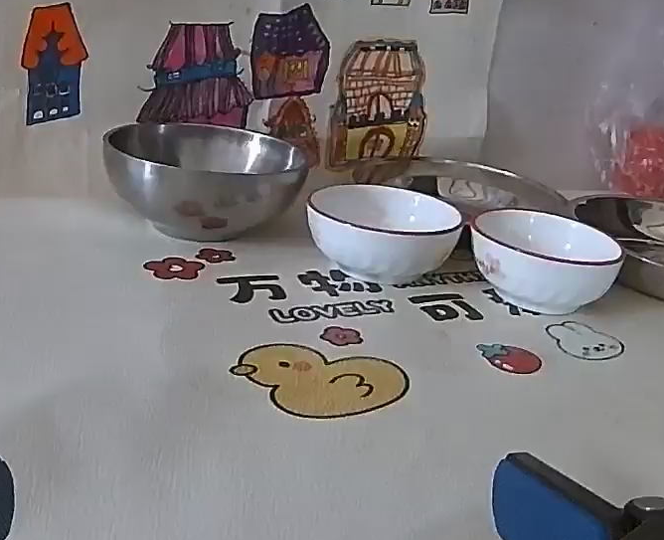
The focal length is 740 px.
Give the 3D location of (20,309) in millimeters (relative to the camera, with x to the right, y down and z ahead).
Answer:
(-146, 19, 329)

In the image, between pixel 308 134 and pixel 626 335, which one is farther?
pixel 308 134

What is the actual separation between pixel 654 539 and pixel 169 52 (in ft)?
1.521

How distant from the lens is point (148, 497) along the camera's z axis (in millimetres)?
225

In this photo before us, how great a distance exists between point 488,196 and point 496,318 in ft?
0.659

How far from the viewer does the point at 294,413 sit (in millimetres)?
283

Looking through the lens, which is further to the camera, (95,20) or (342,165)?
(342,165)

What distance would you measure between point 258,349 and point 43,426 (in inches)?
4.16

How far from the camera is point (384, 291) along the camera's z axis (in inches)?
15.65

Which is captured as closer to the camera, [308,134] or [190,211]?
[190,211]

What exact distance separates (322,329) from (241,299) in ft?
0.158

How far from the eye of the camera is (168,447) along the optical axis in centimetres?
25.1

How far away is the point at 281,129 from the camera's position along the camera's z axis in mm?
531

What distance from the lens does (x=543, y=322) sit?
15.15 inches

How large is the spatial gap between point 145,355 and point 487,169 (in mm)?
362

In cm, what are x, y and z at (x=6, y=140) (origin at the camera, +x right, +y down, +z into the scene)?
(-21.5, -8.7, 45.7)

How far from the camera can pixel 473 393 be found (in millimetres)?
310

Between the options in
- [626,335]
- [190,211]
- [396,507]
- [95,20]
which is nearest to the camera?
[396,507]

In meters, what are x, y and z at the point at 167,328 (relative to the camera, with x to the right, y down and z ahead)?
(-0.075, 0.027, 0.333)

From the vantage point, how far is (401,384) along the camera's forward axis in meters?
0.312

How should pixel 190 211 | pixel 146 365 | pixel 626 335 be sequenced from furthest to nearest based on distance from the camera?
pixel 190 211 > pixel 626 335 > pixel 146 365

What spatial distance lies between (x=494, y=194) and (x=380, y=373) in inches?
11.24

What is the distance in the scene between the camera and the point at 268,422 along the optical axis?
0.275 metres
